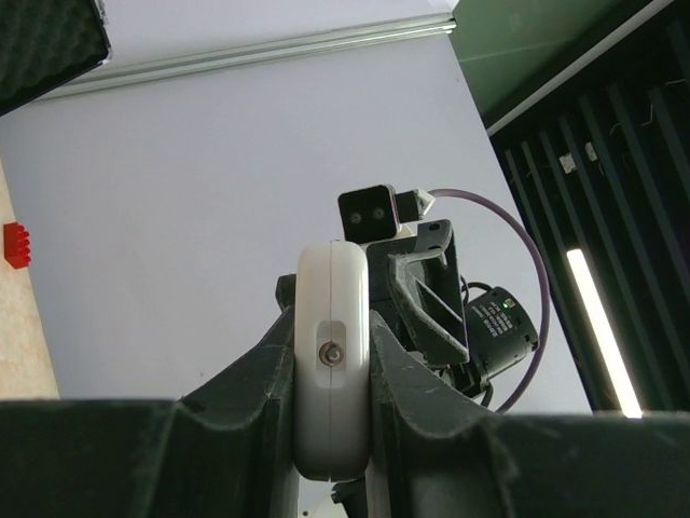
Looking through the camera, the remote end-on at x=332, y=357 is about 101 millimetres away.
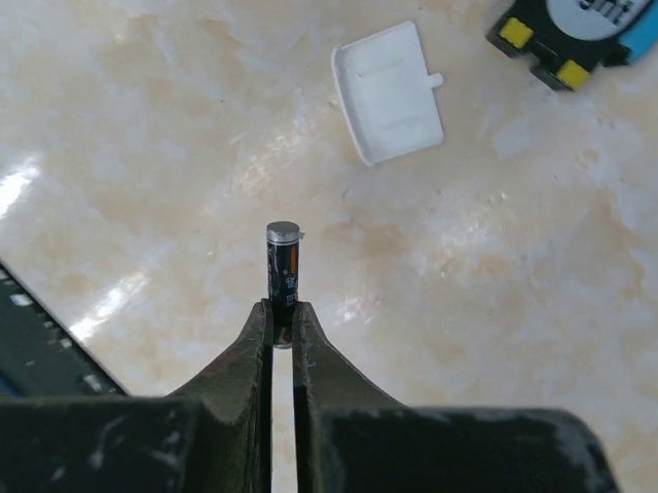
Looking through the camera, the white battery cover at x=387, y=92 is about 184 millimetres away.
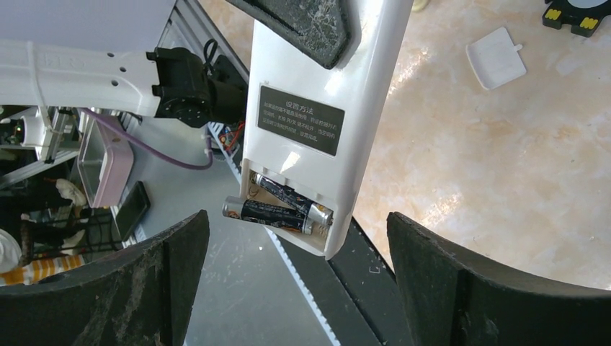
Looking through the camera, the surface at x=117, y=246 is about 2593 millimetres away.
